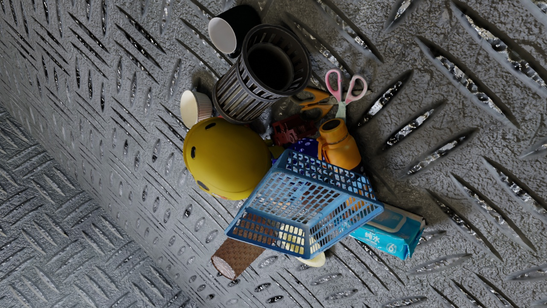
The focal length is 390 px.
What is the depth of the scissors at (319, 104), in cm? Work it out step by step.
Edges: (300, 113), (328, 93)
Physical size across the line of sight ≈ 8.0 cm
Apparent size = √((328 − 300)² + (113 − 93)²) = 34 px
Distance = focal length × physical size / apparent size = 390 × 8.0 / 34 = 91.8 cm
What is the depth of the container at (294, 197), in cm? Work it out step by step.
Edges: (225, 232), (383, 205)
Physical size across the line of sight ≈ 38.3 cm
Apparent size = √((383 − 225)² + (232 − 205)²) = 160 px
Distance = focal length × physical size / apparent size = 390 × 38.3 / 160 = 93.4 cm
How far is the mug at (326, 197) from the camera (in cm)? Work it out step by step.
Edges: (299, 201), (351, 201)
Physical size across the line of sight ≈ 14.1 cm
Apparent size = 351 − 299 = 52 px
Distance = focal length × physical size / apparent size = 390 × 14.1 / 52 = 105.8 cm
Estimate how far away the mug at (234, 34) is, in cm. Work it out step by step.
Edges: (249, 5), (218, 49)
Physical size across the line of sight ≈ 12.5 cm
Apparent size = √((249 − 218)² + (49 − 5)²) = 54 px
Distance = focal length × physical size / apparent size = 390 × 12.5 / 54 = 90.3 cm
